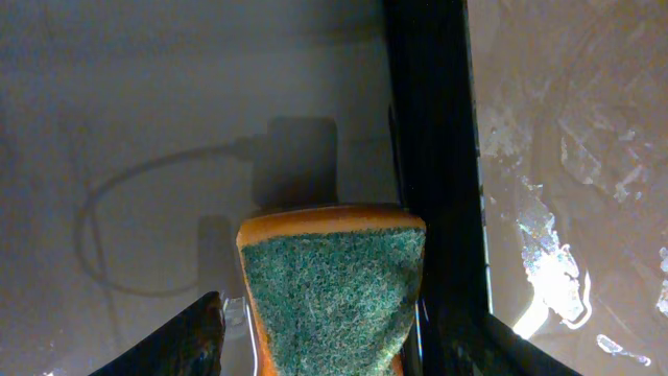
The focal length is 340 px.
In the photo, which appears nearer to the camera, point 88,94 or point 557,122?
point 88,94

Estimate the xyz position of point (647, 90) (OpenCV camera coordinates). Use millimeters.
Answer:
(118, -37, 127)

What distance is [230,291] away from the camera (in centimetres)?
11.5

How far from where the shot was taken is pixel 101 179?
0.349 ft

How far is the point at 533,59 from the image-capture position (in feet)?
0.395

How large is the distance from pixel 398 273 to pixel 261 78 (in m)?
0.073

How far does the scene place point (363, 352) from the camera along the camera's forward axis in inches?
3.66

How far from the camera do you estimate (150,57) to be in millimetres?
105

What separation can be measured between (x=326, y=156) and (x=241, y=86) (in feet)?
0.116

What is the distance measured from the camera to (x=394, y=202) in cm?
11.9

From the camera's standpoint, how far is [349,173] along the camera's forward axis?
0.116 metres

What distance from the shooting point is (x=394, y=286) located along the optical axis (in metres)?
0.090

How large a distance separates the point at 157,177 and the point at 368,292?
2.98 inches

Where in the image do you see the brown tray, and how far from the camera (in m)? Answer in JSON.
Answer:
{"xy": [585, 157], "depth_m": 0.126}

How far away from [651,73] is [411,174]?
0.102 meters

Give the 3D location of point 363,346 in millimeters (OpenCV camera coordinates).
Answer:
(8, 43, 92)

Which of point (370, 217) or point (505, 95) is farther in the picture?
point (505, 95)
